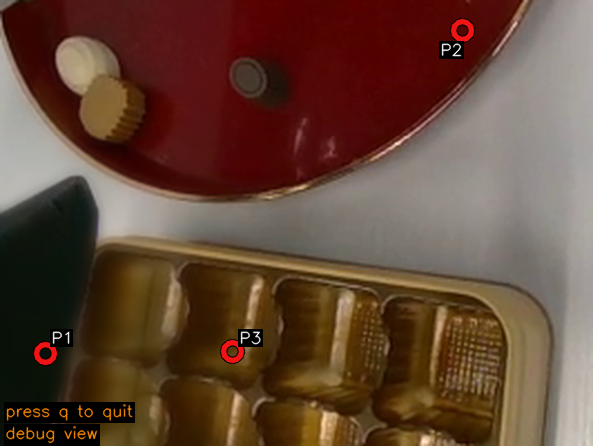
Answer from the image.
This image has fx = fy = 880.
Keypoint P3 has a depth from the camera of 34.0 centimeters.
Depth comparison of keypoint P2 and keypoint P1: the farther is keypoint P2.
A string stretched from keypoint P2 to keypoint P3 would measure 15.5 centimeters.
